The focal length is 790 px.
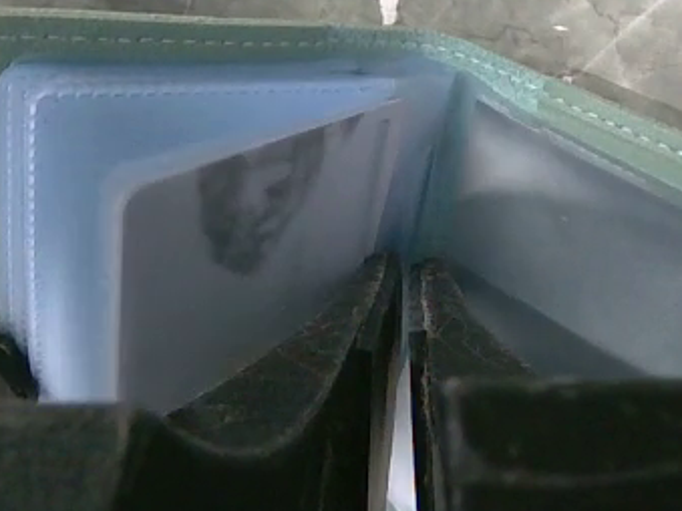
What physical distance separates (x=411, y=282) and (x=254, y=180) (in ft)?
0.108

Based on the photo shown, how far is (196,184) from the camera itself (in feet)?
0.396

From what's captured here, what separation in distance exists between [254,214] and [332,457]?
0.220 ft

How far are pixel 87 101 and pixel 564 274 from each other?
0.259ft

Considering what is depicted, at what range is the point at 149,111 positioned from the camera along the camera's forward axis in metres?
0.115

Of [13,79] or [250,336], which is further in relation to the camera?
[250,336]

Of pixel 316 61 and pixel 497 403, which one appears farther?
pixel 316 61

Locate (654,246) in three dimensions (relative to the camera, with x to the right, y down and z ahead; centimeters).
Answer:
(4.9, -0.1, 12.0)

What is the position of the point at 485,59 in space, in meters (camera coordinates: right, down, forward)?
(0.025, -0.033, 0.130)

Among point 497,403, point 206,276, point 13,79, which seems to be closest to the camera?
point 497,403

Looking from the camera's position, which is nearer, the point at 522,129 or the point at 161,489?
the point at 161,489

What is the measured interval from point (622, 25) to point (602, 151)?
2.0 cm

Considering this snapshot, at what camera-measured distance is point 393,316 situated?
14.0cm

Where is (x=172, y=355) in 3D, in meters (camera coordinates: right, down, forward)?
(-0.027, 0.016, 0.133)

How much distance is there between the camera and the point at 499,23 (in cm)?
12.8

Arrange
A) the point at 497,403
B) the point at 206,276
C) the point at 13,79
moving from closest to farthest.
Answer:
the point at 497,403 < the point at 13,79 < the point at 206,276

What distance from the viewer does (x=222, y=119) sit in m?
0.121

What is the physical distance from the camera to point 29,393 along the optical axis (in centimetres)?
13.2

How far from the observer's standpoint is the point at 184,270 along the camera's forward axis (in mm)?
127

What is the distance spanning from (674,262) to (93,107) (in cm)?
8.8

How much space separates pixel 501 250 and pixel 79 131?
0.071 meters

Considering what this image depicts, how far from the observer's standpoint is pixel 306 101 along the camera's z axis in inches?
4.95

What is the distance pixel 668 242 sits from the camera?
11.8cm
